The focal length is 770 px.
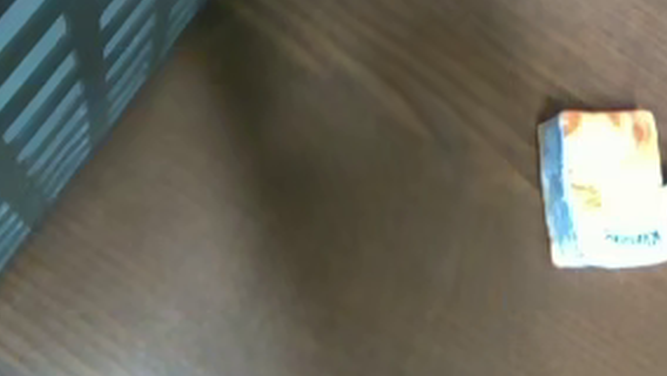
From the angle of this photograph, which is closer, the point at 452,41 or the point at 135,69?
the point at 135,69

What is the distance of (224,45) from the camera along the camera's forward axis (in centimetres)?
37.0

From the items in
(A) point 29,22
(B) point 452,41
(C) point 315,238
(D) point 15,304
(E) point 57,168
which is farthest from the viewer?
(B) point 452,41

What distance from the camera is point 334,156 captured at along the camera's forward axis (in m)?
0.37

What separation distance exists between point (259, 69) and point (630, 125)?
0.604 ft

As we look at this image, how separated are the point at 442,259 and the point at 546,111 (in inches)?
3.87

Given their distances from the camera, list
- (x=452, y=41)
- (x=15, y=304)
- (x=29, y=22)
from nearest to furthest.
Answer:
1. (x=29, y=22)
2. (x=15, y=304)
3. (x=452, y=41)

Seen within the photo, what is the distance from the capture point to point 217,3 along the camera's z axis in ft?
1.22

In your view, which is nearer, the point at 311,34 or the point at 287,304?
the point at 287,304

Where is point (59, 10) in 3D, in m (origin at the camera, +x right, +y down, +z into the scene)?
(-0.060, -0.039, 0.166)

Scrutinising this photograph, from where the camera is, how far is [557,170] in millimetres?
367

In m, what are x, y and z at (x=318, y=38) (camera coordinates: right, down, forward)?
(-0.007, -0.075, 0.379)

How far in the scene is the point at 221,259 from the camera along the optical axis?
0.35 m

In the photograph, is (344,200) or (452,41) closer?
(344,200)

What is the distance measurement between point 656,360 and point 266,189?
0.21m

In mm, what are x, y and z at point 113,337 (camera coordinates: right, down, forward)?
(-93, 63, 334)

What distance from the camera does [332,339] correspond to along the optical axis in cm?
35.1

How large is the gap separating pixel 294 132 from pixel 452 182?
0.08m

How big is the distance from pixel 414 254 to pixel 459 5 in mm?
135

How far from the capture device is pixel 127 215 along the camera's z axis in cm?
34.5

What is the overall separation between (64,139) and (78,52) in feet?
0.22

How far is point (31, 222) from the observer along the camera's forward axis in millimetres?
303

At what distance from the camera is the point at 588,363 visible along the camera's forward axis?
1.218ft
